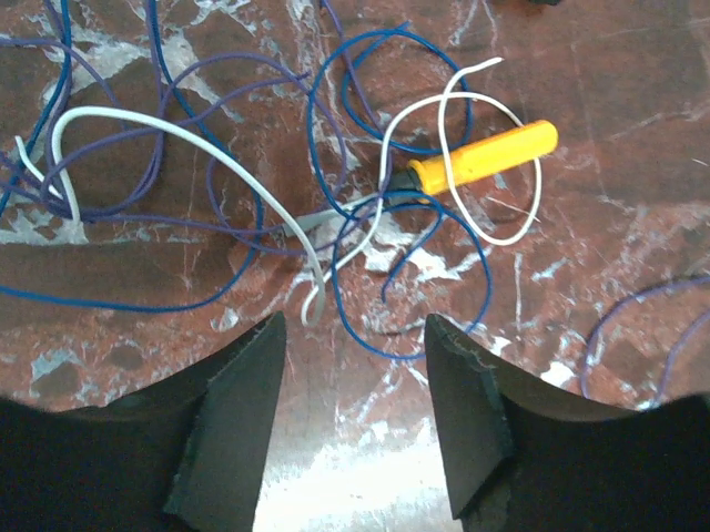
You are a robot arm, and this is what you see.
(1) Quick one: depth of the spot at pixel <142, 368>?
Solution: 7.1 inches.
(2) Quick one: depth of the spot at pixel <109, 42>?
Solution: 6.6 inches.
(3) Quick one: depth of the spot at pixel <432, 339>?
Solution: 5.5 inches.
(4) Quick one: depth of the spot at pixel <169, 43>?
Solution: 6.8 inches.
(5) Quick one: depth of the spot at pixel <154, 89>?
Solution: 6.8 inches.
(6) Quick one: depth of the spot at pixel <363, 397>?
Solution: 8.0 inches.
